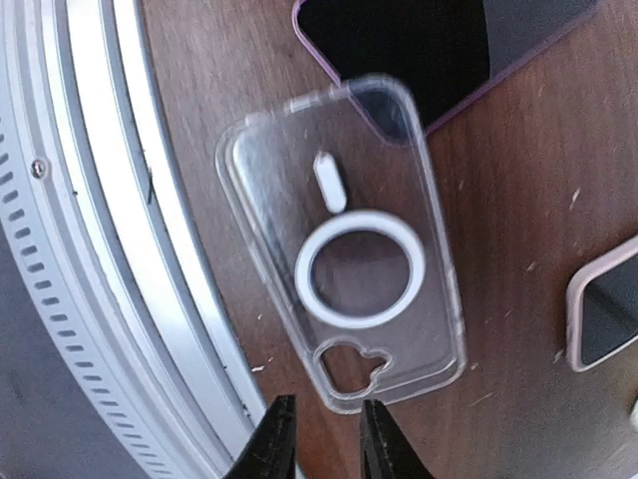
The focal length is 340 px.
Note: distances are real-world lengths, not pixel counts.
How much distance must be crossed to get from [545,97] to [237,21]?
138 millimetres

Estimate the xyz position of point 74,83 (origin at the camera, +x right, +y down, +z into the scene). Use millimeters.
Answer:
(-117, -72, 117)

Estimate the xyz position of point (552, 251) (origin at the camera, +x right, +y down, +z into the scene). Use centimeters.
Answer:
(11.8, 0.7, 14.7)

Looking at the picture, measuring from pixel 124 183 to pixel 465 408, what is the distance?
0.742ft

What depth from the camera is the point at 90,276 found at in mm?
146

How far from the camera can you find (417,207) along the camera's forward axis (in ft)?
0.458

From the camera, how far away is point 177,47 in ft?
0.382

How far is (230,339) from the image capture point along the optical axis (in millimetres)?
160

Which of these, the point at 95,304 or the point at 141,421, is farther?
the point at 141,421

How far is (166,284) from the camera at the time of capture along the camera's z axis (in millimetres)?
150

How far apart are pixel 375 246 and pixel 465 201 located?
0.045 m

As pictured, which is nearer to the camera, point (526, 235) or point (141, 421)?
point (526, 235)

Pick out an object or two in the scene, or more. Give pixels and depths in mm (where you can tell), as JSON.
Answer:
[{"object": "clear phone case", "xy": [344, 289]}, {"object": "dark phone", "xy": [429, 50], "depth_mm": 114}]

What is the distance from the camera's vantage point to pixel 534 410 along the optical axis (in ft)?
0.609

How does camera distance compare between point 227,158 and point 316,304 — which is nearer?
point 227,158

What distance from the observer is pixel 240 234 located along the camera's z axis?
0.143 meters

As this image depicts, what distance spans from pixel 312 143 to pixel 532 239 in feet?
0.375

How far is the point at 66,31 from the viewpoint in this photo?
0.354 feet
